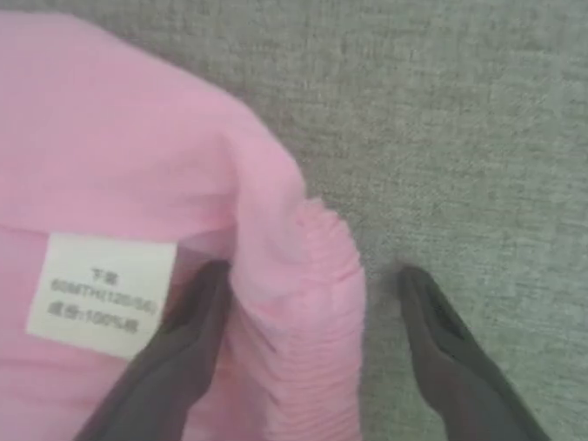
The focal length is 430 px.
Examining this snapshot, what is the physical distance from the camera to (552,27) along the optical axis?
0.291 feet

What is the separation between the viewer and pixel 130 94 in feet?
0.323

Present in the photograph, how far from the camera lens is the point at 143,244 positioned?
0.349ft

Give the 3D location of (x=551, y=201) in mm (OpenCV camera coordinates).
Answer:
(56, -4, 93)

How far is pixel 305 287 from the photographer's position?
9.6cm

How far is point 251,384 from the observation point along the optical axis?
101 millimetres

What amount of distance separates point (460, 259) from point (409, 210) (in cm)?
1.6

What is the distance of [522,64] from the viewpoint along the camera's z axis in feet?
0.296

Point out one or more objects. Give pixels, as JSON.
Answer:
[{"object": "white label", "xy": [102, 296]}]

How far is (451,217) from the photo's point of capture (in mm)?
96

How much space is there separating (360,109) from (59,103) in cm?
7.1

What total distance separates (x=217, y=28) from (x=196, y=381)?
7.6cm

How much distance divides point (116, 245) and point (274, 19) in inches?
2.58

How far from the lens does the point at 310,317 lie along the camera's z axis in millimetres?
95

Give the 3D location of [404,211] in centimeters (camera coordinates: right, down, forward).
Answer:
(2.5, -0.2, 9.7)
